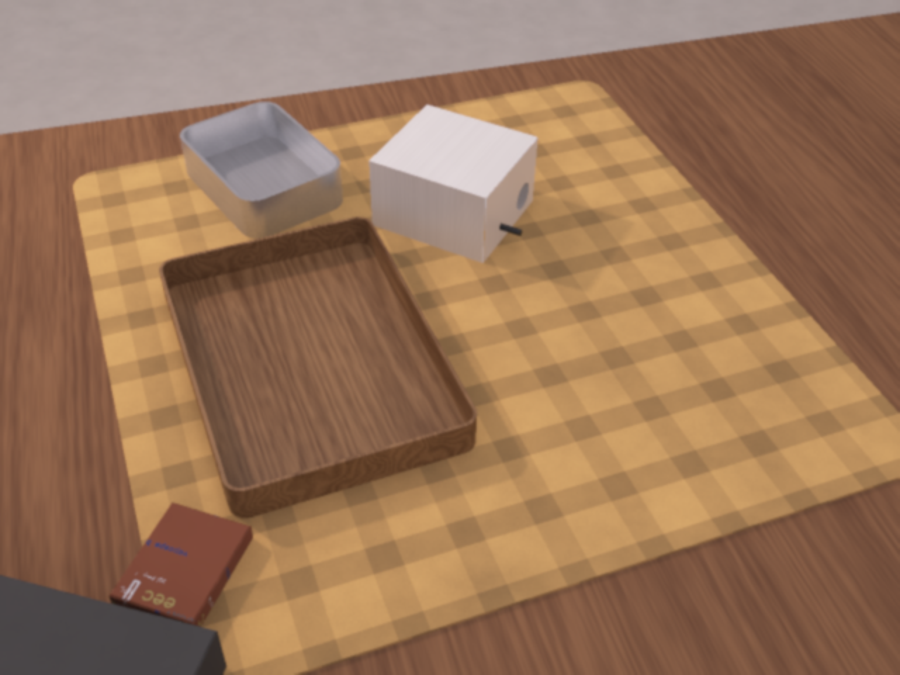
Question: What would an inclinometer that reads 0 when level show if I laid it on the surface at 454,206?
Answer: 90°

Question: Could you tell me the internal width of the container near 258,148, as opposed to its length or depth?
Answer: 67 mm

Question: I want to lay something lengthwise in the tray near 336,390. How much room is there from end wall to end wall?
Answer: 177 mm

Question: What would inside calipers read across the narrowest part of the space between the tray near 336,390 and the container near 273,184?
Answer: 26 mm

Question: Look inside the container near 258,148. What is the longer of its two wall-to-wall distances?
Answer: 95 mm

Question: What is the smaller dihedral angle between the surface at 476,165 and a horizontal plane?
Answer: 0°

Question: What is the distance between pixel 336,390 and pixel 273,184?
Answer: 193 mm

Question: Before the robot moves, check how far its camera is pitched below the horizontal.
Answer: 44°

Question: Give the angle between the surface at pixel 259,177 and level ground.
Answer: 0°

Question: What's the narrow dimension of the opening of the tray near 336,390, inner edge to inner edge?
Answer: 124 mm

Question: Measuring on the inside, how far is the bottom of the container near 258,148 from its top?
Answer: 27 mm

